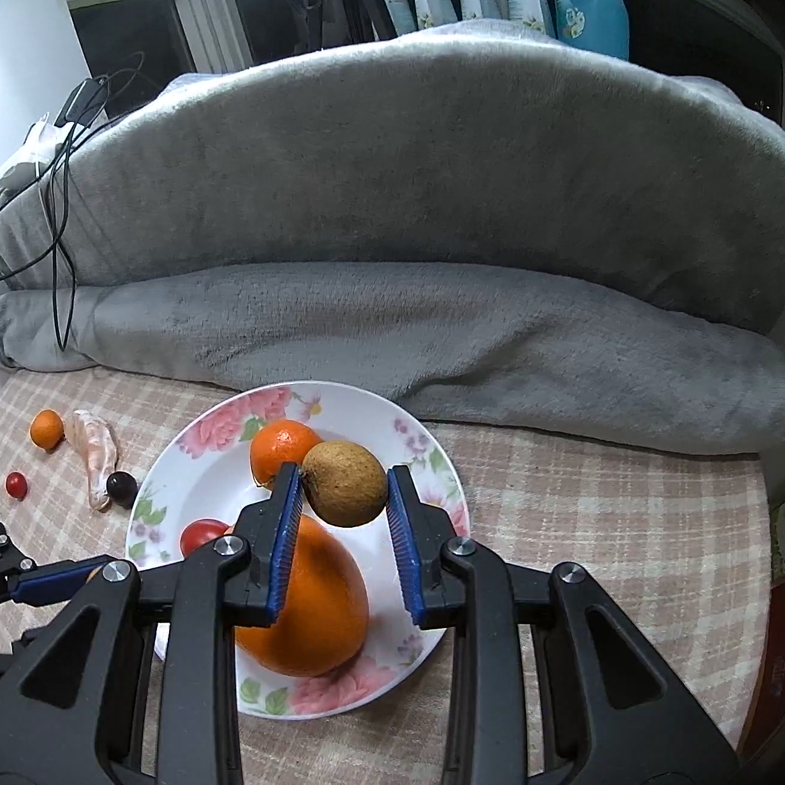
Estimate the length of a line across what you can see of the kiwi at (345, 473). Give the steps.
Actual size ≈ 2.8 cm
Edges: (345, 441), (345, 526)
Size in pixels = 526 − 441 = 85 px
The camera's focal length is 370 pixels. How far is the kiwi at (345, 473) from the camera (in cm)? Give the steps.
Distance = focal length × actual size / size in pixels = 370 × 2.8 / 85 = 12.2 cm
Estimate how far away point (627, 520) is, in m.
0.152
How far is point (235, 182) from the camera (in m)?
0.196
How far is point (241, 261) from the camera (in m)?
0.248
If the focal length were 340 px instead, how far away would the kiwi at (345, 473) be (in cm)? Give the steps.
Distance = focal length × actual size / size in pixels = 340 × 2.8 / 85 = 11.2 cm
